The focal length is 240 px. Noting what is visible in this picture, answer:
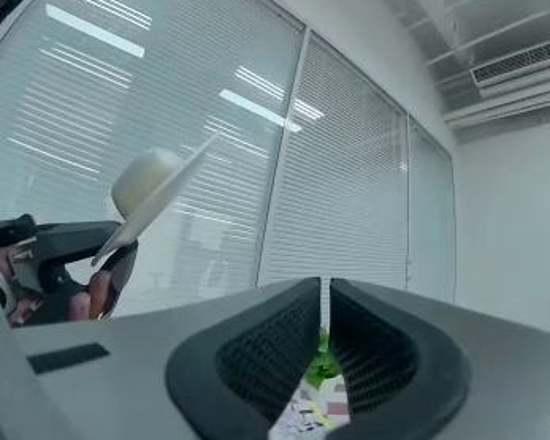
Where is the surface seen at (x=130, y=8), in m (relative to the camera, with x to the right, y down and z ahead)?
(-0.597, -0.735, 0.641)

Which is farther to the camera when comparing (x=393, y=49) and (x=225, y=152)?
(x=393, y=49)

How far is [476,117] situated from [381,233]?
1.90m

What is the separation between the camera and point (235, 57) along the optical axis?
0.87 m

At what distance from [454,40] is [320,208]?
2.25 m

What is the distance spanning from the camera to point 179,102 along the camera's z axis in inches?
30.75

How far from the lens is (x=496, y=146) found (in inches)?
72.63

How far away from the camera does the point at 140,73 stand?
0.70m

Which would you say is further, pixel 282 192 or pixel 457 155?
pixel 457 155

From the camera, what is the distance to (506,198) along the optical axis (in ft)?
5.73

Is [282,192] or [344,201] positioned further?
[344,201]

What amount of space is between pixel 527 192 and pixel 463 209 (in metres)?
0.71

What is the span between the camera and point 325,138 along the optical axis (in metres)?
1.12

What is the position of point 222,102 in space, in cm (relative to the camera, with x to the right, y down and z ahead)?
(-21.7, -44.3, 85.7)

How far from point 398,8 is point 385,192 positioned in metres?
1.90

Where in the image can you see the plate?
(151,189)

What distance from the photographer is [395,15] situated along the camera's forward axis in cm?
158.7

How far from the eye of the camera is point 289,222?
1.00 metres
